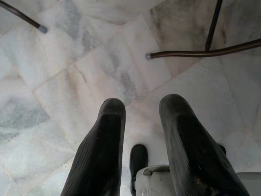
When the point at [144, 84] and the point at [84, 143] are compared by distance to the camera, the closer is the point at [84, 143].
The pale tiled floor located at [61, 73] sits 27.0 in from the camera.
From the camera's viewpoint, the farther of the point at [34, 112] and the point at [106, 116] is the point at [34, 112].
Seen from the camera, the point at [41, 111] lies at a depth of 26.2 in.
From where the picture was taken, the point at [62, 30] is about 27.8 in away.
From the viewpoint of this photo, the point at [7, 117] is 26.1 in away.
